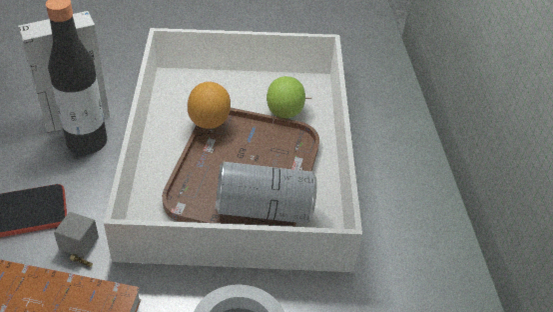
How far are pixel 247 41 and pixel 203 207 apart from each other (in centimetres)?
31.2

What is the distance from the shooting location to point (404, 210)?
2.919 ft

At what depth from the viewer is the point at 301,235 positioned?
762 mm

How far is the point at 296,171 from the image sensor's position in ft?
2.697

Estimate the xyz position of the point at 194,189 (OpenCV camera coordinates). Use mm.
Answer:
(-112, 46, 886)

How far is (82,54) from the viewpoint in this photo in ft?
2.734

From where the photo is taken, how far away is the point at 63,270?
0.787 m

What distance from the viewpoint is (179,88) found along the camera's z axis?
3.421 ft

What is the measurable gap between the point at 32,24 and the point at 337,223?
48.7cm

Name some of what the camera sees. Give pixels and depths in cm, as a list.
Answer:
- bottle [74,82]: 83.9 cm
- cube [76,234]: 78.2 cm

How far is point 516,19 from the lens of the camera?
950mm

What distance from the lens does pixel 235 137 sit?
3.164 feet

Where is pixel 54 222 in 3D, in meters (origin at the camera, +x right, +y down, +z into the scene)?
(-0.287, 0.086, 0.829)
